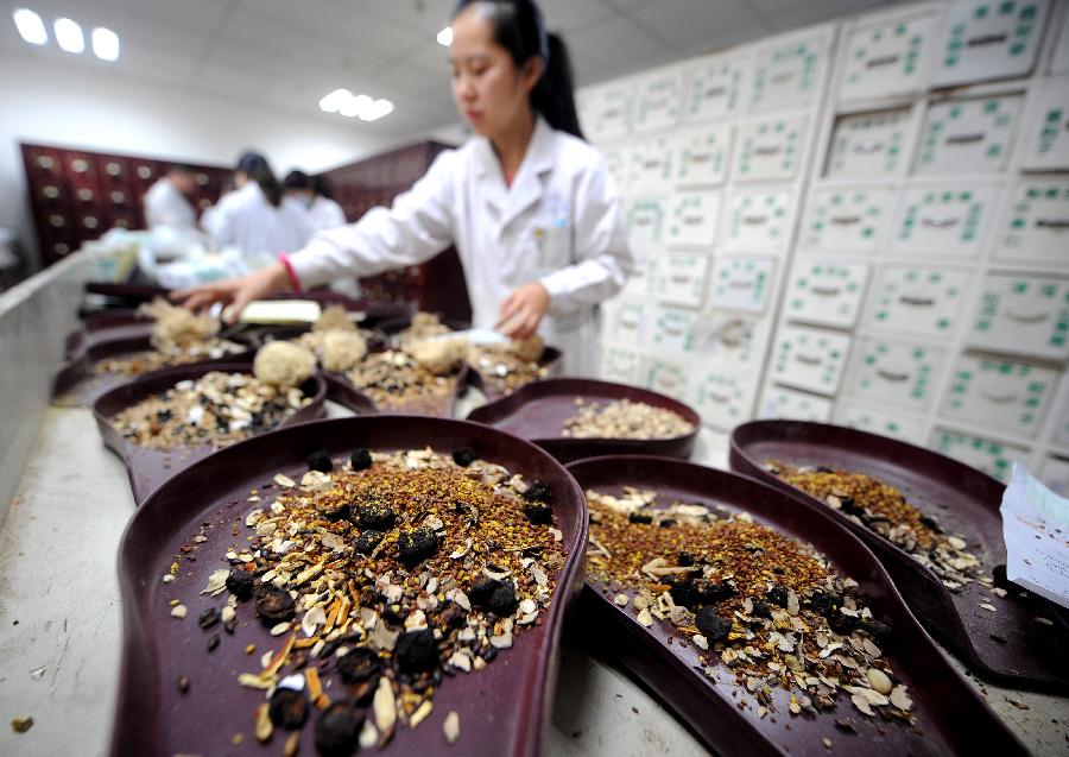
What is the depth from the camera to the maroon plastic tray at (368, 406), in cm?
96.6
